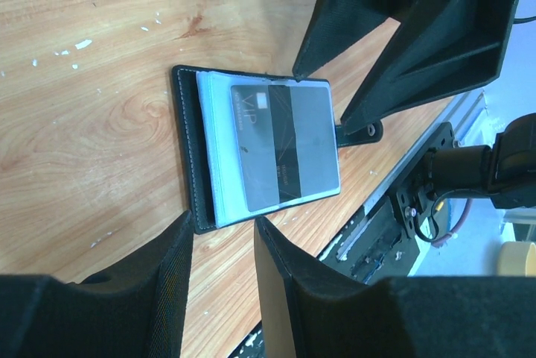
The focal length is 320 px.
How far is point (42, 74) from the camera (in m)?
0.155
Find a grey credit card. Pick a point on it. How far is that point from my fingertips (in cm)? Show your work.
Where the fingertips would meet: at (224, 222), depth: about 14.9 cm
Grey credit card: at (282, 113), depth: about 23.8 cm
Ahead = object depth - fingertip depth = 23.8 - 14.9 = 8.9 cm
Right of the fingertips: about 4.3 cm
Down from the fingertips: about -6.9 cm
Straight-line distance = sqrt(ahead^2 + right^2 + down^2) = sqrt(8.9^2 + 4.3^2 + (-6.9)^2) = 12.1 cm
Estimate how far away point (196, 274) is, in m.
0.204
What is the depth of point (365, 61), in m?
0.337
